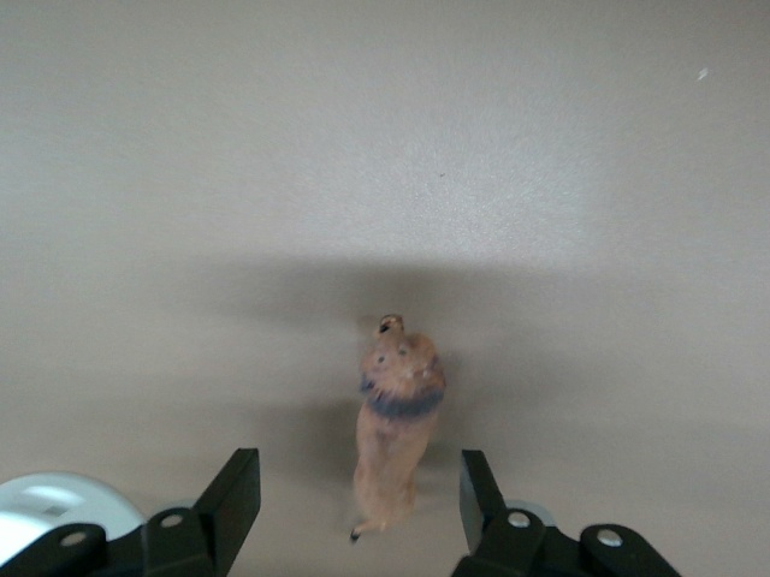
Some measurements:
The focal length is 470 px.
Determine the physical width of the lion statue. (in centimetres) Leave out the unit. 2.9
